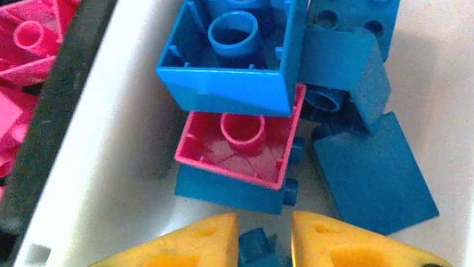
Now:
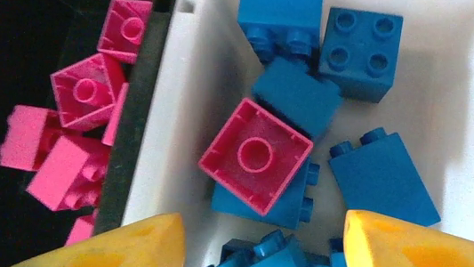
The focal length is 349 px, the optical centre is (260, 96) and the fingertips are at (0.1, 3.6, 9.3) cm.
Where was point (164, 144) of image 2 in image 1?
[110, 98]
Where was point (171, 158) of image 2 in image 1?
[118, 119]
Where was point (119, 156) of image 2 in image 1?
[48, 108]
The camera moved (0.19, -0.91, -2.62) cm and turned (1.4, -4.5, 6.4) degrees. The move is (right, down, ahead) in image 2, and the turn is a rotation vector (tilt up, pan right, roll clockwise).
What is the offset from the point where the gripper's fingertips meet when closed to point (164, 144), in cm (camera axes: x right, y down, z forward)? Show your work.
Same point in image 1: (110, 98)
Lens distortion: small
With the camera's turn undone = (110, 98) rotated by (-1.4, 4.5, -6.4) degrees = (143, 121)
Shift in y = 121 - 144 = -23 px
Pixels from centre = 121 - 96 = 25 px
Depth = (focal length * move down - pixels from centre * move ahead) / shift = (349 * (-0.91) - 25 * (-2.62)) / (-23) = (-317.59 - (-65.5)) / (-23) = -252.09 / (-23) = 11.0 cm
Right of the camera = (x - centre x) * depth / focal length = (164 - 260) * 11.0 / 349 = -3.0 cm
Down from the camera = (y - centre y) * depth / focal length = (144 - 96) * 11.0 / 349 = 1.5 cm
From the fingertips = (right, down, depth) - fingertips = (-3.0, 1.5, 11.0) - (0.1, 3.6, 9.3) = (-3.1, -2.1, 1.7) cm
Would the fingertips close on that exact spot? no
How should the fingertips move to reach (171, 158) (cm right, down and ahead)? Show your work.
Same point in image 1: (118, 119)
Lens distortion: small
With the camera's turn undone = (118, 119) rotated by (-1.4, 4.5, -6.4) degrees = (152, 141)
Shift in x = 152 - 171 = -19 px
Pixels from centre = 152 - 260 = -108 px
Depth = (focal length * move right - pixels from centre * move ahead) / shift = (349 * 0.19 - (-108) * (-2.62)) / (-19) = (66.31 - 282.96) / (-19) = -216.65 / (-19) = 11.4 cm
Right of the camera = (x - centre x) * depth / focal length = (171 - 260) * 11.4 / 349 = -2.9 cm
Down from the camera = (y - centre y) * depth / focal length = (158 - 96) * 11.4 / 349 = 2.0 cm
From the fingertips = (right, down, depth) - fingertips = (-2.9, 2.0, 11.4) - (0.1, 3.6, 9.3) = (-3.0, -1.6, 2.1) cm
Would the fingertips close on that exact spot? no
